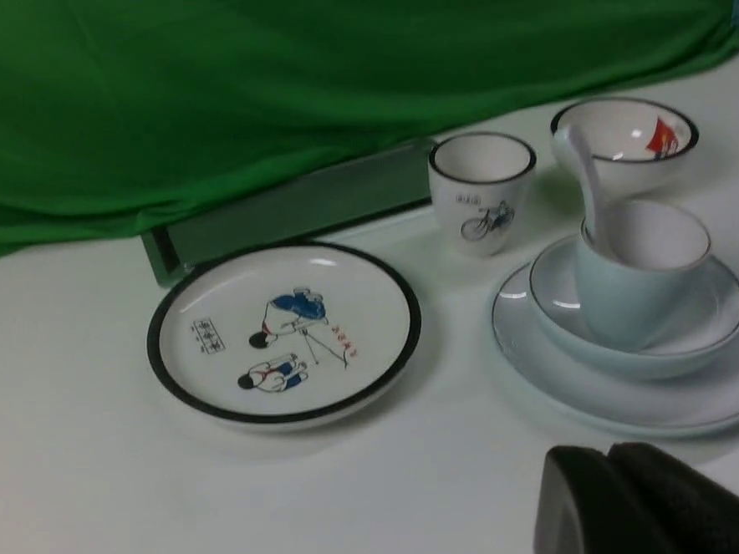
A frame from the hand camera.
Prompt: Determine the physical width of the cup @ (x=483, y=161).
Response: A gripper closing on the cup @ (x=483, y=161) needs an opening of about 6.9 cm.

